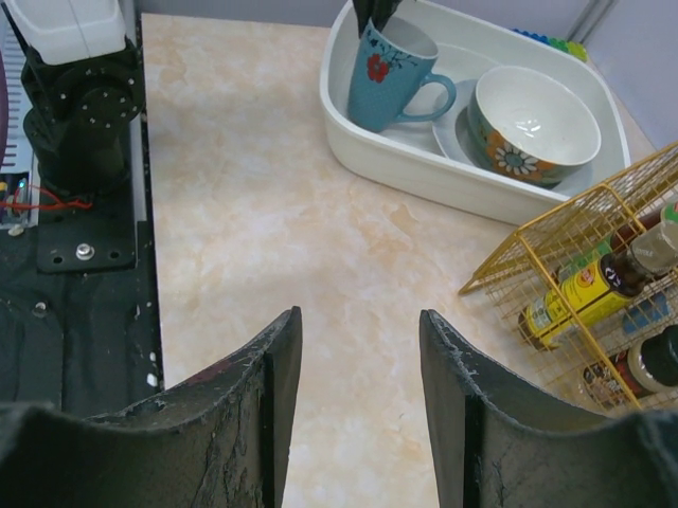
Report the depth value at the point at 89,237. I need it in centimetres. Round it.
39
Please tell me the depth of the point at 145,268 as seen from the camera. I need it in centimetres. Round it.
40
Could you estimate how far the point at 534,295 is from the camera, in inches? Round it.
18
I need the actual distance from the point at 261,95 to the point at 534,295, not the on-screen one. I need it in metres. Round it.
0.38
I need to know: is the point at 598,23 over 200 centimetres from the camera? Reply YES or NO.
NO.
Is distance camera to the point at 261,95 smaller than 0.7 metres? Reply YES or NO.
YES.
